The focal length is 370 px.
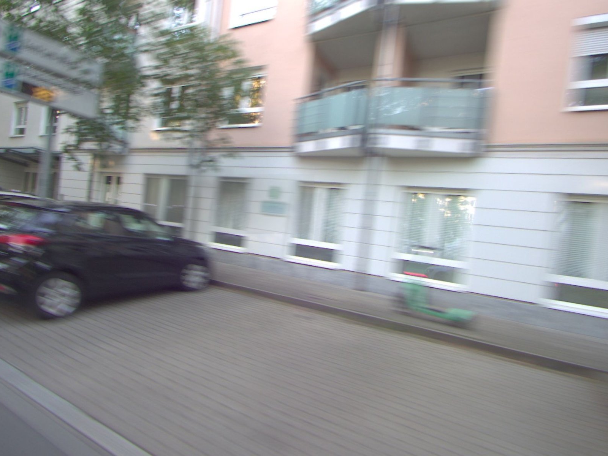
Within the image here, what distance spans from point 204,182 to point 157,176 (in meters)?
2.39

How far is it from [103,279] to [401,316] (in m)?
4.62

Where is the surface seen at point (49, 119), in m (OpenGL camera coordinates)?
(-11.50, 4.70, -16.64)

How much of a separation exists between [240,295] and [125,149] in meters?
8.74

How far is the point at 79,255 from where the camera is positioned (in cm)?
481

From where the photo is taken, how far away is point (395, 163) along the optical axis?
332 inches

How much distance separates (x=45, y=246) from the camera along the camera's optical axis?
4391mm

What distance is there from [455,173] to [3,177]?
21610 mm

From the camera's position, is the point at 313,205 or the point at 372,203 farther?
the point at 313,205

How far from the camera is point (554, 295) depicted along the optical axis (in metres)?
7.01

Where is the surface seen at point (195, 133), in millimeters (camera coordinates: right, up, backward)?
(-2351, 1972, -8127)

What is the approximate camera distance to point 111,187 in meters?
13.8

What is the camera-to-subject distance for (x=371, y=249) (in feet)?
28.1

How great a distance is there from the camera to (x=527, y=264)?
280 inches

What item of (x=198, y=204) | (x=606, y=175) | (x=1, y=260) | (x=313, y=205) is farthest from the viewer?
(x=198, y=204)

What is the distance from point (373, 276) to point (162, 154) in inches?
315

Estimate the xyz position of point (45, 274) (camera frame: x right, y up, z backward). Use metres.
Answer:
(-3.12, -0.55, -4.39)

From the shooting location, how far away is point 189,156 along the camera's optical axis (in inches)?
452

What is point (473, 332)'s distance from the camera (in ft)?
18.9

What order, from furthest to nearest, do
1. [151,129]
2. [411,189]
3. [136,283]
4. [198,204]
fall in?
1. [151,129]
2. [198,204]
3. [411,189]
4. [136,283]

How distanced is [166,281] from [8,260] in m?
2.34

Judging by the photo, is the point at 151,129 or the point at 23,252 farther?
the point at 151,129
